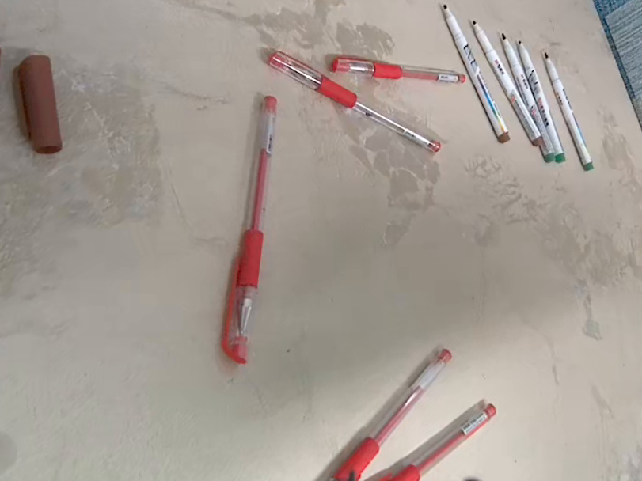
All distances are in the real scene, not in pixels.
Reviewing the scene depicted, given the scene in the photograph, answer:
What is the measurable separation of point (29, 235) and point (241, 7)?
185 mm

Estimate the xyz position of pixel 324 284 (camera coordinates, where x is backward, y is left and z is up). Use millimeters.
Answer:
(-325, -4, -24)

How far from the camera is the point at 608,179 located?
0.570 m

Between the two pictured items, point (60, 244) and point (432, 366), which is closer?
point (60, 244)

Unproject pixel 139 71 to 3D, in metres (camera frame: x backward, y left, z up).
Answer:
(-0.302, 0.094, 0.086)

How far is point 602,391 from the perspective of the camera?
450 millimetres

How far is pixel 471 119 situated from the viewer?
1.498ft

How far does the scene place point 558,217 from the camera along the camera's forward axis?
1.604 feet

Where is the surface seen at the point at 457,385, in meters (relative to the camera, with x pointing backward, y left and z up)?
(-0.358, -0.094, -0.093)

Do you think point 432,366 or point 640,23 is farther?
point 640,23

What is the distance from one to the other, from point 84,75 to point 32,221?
2.98 inches

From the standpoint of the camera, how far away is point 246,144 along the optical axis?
0.324 meters

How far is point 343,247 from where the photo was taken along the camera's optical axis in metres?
0.340

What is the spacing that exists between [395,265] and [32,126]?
0.698ft

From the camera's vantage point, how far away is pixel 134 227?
0.909ft

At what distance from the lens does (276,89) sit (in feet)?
1.141

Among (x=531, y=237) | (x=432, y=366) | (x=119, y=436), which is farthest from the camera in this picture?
(x=531, y=237)

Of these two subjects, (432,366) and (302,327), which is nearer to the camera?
(302,327)

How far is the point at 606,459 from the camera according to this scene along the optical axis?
1.400ft

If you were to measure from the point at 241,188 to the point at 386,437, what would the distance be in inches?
6.24

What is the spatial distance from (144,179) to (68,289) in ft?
0.201

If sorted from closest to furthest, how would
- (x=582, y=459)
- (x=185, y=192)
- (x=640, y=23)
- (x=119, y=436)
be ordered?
1. (x=119, y=436)
2. (x=185, y=192)
3. (x=582, y=459)
4. (x=640, y=23)

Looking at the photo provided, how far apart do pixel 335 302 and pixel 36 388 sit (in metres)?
0.150
